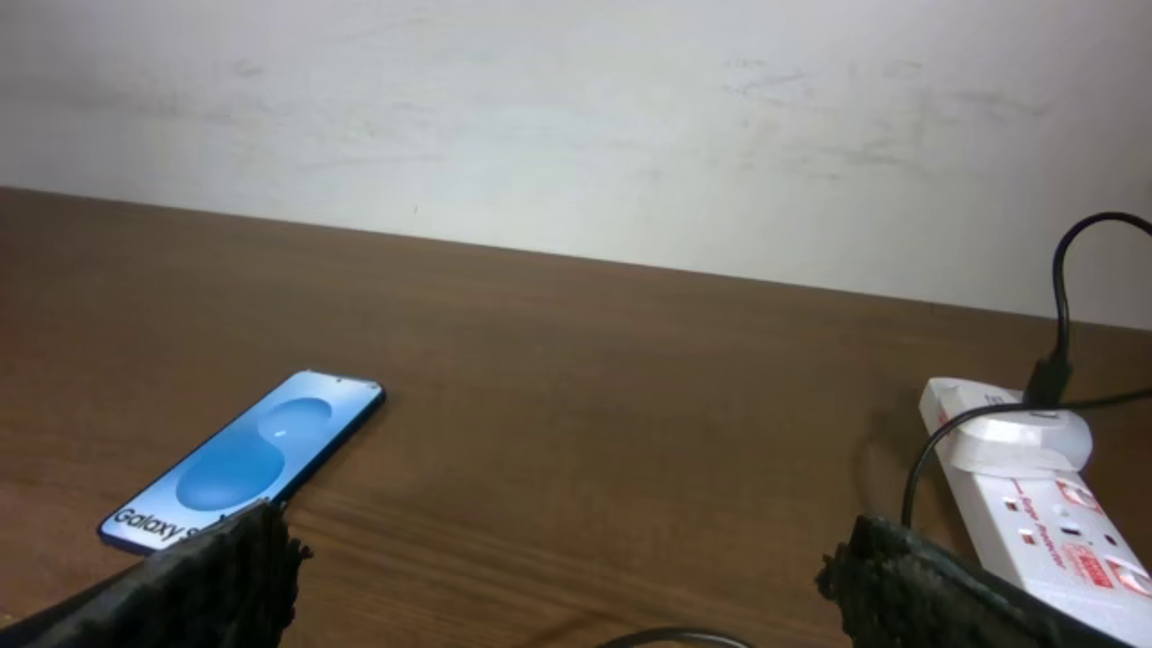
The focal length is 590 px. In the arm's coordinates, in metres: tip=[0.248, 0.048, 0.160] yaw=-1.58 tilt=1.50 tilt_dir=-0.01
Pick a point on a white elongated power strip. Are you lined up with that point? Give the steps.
White elongated power strip: pixel (1050, 546)
Going straight down, the gripper lands: below the image
Error right in the image ≈ 0.233 m
Error up in the image ≈ 0.128 m
Image right, in the arm's axes = (cos(yaw), sin(yaw)) = (cos(-1.58), sin(-1.58)) = (-0.009, -1.000)
Image up, in the arm's axes = (-sin(yaw), cos(yaw)) = (1.000, -0.009)
Move = error right × image right + error up × image up = 0.233 × (-0.009, -1.000) + 0.128 × (1.000, -0.009) = (0.126, -0.234) m
New position = tip + move = (0.248, 0.048) + (0.126, -0.234) = (0.374, -0.186) m
Length of the move = √(0.126² + (-0.234)²) = 0.266 m
Lined up (within 0.02 m)? 0.266 ≥ 0.02, so no
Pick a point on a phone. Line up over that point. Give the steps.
Phone: pixel (249, 467)
Going straight down, the gripper lands: below the image
Error right in the image ≈ -0.184 m
Error up in the image ≈ 0.186 m
Image right, in the arm's axes = (cos(yaw), sin(yaw)) = (cos(-1.58), sin(-1.58)) = (-0.009, -1.000)
Image up, in the arm's axes = (-sin(yaw), cos(yaw)) = (1.000, -0.009)
Move = error right × image right + error up × image up = -0.184 × (-0.009, -1.000) + 0.186 × (1.000, -0.009) = (0.188, 0.182) m
New position = tip + move = (0.248, 0.048) + (0.188, 0.182) = (0.436, 0.230) m
Length of the move = √(0.188² + 0.182²) = 0.262 m
Lined up before the move (within 0.02 m)? 0.262 ≥ 0.02, so no
